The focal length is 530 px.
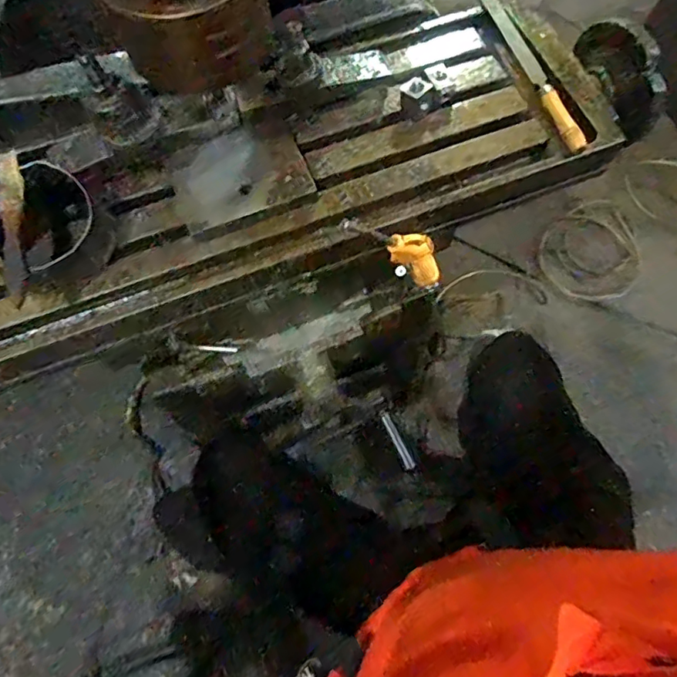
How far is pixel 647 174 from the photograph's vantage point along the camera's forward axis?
1487 millimetres

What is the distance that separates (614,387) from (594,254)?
35.3 cm

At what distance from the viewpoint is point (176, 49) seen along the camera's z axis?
0.488 m

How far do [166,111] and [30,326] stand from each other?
0.790 feet

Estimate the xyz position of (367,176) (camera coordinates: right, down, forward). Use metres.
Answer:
(0.029, -0.162, 0.522)

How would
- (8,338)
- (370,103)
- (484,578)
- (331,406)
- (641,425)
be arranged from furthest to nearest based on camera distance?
1. (641,425)
2. (331,406)
3. (370,103)
4. (8,338)
5. (484,578)

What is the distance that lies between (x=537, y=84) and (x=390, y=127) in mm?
179

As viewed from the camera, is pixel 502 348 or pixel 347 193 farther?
pixel 502 348

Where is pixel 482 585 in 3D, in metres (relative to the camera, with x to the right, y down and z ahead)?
(0.113, 0.193, 0.434)

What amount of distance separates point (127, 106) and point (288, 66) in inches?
6.43

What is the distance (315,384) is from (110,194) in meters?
0.312

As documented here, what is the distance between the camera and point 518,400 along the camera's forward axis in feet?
2.317

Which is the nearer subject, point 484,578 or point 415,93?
point 484,578

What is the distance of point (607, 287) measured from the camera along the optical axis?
4.608ft

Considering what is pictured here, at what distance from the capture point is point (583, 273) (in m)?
1.413

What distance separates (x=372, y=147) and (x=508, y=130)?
13.8 cm

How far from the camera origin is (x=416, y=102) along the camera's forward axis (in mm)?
541

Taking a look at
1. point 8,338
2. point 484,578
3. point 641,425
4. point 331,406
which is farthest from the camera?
point 641,425

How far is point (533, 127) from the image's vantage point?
519mm

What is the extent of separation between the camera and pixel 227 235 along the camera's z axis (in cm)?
51.2

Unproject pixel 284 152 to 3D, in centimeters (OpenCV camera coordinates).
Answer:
(-5.5, -18.8, 52.6)

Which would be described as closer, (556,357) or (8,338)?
(8,338)

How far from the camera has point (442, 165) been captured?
21.05 inches
